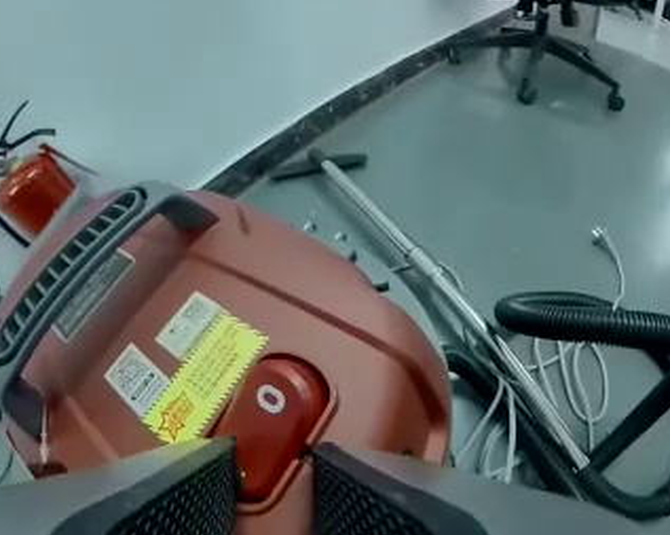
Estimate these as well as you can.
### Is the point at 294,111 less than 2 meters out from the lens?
yes

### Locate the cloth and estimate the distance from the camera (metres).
I can't find the cloth in this picture.

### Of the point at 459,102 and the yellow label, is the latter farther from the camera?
no

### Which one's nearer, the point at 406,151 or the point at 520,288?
the point at 520,288

